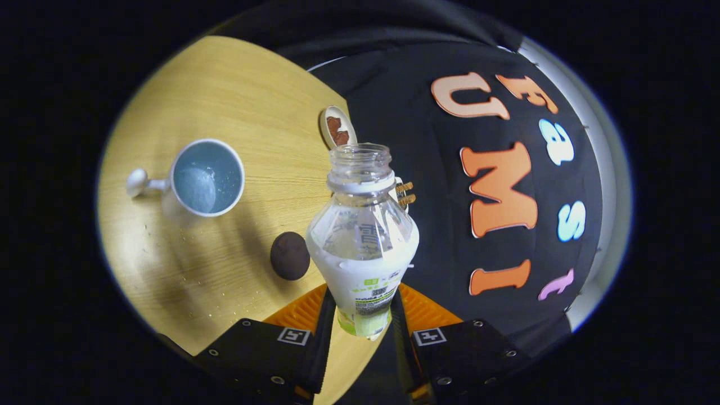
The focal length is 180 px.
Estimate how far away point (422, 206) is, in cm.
64.4
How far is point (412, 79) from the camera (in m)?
0.615
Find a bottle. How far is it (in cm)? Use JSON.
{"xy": [363, 235], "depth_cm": 7.9}
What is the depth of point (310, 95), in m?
0.468
